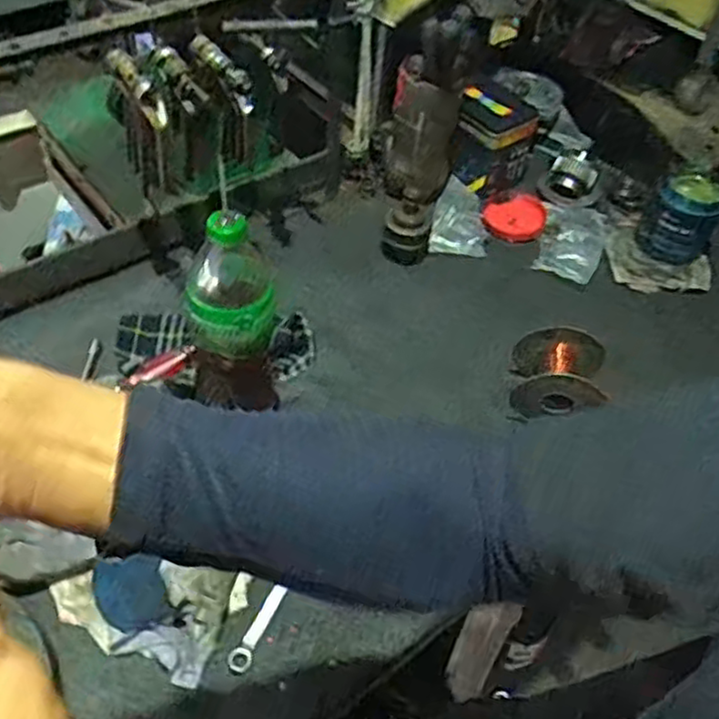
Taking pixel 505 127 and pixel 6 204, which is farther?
pixel 6 204

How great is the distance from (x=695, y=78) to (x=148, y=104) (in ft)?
2.76

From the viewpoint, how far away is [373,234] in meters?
1.04

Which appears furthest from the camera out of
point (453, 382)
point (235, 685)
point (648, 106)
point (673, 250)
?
point (648, 106)

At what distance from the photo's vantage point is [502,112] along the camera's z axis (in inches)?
40.60

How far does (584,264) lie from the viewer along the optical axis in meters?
0.98

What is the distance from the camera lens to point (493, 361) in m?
0.89

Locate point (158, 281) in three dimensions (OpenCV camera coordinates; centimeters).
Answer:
(-26.6, -10.3, 94.6)

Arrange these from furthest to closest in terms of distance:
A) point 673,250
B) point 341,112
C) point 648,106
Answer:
point 341,112, point 648,106, point 673,250

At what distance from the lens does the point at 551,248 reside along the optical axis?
100.0cm

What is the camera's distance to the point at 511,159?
104.8 centimetres

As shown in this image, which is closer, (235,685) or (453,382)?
(235,685)

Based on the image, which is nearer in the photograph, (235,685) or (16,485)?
(16,485)

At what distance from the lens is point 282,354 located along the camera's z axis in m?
0.85

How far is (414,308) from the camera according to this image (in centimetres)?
92.3

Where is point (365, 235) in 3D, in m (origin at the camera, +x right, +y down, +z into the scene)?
(0.009, -0.179, 1.030)

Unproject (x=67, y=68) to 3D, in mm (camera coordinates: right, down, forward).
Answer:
(-474, -472, 1159)

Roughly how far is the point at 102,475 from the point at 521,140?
91.1 centimetres

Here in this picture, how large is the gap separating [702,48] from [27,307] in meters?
1.74

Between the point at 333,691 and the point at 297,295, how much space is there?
0.46 m

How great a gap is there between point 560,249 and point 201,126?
515 mm

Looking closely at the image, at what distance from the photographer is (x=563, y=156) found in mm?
1066

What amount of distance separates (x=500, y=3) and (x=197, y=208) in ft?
1.97
